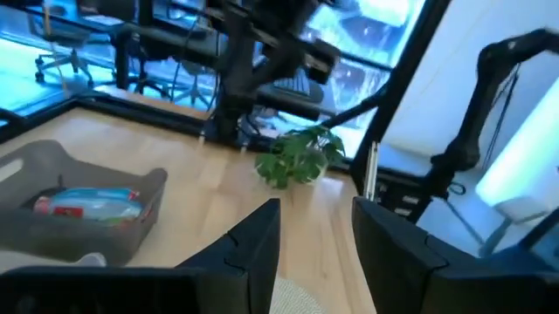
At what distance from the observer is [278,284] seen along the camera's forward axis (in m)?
0.41

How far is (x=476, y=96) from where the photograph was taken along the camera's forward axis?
65.9cm

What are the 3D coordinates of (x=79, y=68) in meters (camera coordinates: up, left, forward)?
(0.936, 2.071, 2.854)

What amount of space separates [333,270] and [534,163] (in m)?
3.05

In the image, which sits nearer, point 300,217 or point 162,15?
point 300,217

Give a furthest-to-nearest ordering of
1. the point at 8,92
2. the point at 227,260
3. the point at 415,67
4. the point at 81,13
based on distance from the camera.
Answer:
the point at 8,92 → the point at 81,13 → the point at 415,67 → the point at 227,260

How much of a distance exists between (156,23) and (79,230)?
2.988ft

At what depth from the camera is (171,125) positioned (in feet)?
2.32

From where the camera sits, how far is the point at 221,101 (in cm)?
67.3

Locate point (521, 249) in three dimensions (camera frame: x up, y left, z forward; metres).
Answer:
(-0.392, -1.042, 1.220)

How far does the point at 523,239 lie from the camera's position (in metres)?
1.23

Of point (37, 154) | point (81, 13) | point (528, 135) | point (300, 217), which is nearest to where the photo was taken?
point (37, 154)

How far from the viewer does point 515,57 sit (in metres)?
0.58

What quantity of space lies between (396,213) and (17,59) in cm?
366.9

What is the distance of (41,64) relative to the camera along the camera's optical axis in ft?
8.85

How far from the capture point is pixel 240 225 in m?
0.08

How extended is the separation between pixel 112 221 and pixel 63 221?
6.7cm

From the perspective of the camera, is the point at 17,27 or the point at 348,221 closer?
the point at 348,221

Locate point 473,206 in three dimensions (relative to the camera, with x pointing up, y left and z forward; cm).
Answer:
(-44.9, -186.1, 272.1)

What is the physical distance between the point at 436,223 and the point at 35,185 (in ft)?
8.27

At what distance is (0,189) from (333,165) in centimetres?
64.3

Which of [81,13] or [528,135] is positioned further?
[528,135]

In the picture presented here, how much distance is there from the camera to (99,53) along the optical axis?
2.91 metres
